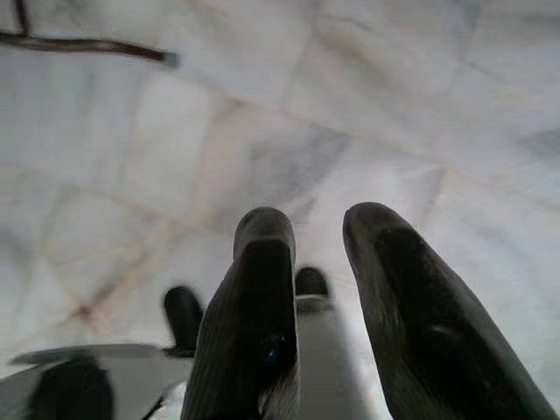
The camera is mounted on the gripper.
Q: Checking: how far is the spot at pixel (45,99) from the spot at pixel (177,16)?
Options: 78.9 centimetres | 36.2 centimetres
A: 36.2 centimetres
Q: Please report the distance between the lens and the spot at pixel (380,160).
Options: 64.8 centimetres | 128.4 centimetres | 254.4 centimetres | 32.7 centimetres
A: 64.8 centimetres
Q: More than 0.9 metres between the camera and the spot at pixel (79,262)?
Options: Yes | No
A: No
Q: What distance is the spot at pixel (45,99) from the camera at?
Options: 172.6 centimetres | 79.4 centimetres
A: 79.4 centimetres
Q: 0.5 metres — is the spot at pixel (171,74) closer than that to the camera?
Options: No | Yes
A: No
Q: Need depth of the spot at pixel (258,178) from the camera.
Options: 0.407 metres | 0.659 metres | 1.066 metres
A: 0.659 metres
